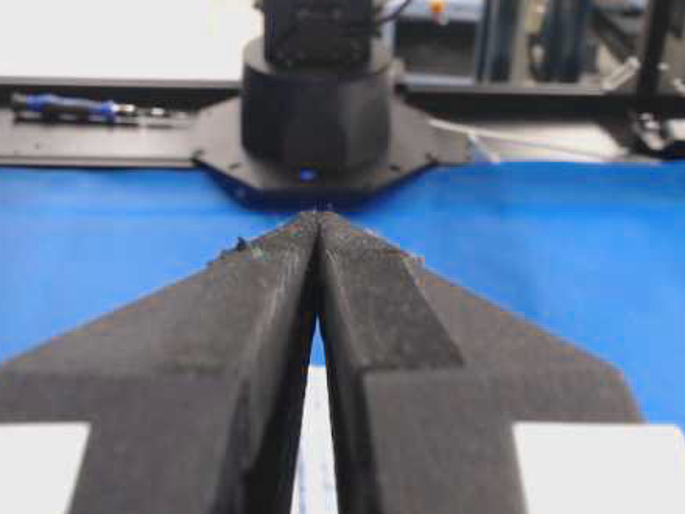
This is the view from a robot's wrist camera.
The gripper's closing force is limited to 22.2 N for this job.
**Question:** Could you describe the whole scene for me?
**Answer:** Two worn, dark gripper fingers with white patches at their sides reach forward over a bright blue surface. Behind them, a black cylindrical base sits on an angular plate attached to a metal rail, with a tool lying off to the left. The background is blurry, with cables and upright frame parts on the right.

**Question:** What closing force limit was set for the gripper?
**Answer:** 22.2 N

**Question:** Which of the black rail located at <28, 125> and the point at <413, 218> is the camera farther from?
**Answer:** the black rail located at <28, 125>

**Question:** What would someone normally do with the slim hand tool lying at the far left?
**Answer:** Turn screws

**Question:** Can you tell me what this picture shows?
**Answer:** A close view of two dark gripper fingers pointing over a blue surface towards a round black base.

